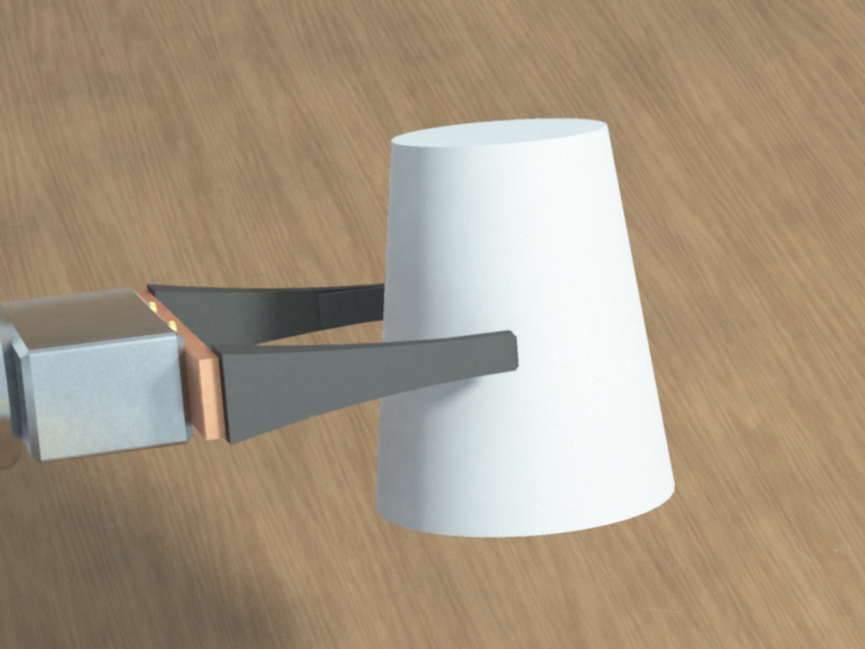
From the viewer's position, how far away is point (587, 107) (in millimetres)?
1080

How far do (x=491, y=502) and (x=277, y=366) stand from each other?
81 millimetres

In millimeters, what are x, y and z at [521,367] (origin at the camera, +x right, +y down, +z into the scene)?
(24, 12, 641)

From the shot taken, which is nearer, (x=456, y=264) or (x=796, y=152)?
(x=456, y=264)

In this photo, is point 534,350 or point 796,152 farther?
point 796,152

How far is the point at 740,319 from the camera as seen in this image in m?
0.974

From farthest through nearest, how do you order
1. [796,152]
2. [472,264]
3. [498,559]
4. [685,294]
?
[796,152], [685,294], [498,559], [472,264]

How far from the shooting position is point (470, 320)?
2.106 ft

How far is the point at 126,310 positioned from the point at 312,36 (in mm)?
496

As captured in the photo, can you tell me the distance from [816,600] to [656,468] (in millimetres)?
221

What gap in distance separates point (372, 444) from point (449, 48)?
264mm

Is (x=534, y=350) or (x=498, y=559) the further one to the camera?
(x=498, y=559)

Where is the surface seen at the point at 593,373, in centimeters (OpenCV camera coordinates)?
(4.4, 1.4, 64.7)

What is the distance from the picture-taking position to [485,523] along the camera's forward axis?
0.645 m

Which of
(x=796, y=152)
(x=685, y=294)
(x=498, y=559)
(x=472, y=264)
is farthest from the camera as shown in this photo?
(x=796, y=152)

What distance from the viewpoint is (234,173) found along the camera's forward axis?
104.8cm

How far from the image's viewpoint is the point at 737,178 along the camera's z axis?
1.041 meters

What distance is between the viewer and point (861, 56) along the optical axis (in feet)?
3.631

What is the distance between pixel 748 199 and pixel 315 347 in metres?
0.458

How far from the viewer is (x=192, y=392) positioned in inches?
23.94

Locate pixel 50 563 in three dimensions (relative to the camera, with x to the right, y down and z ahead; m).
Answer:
(-0.144, 0.090, 0.880)

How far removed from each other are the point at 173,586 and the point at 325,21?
361 mm

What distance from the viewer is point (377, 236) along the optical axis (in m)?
1.016
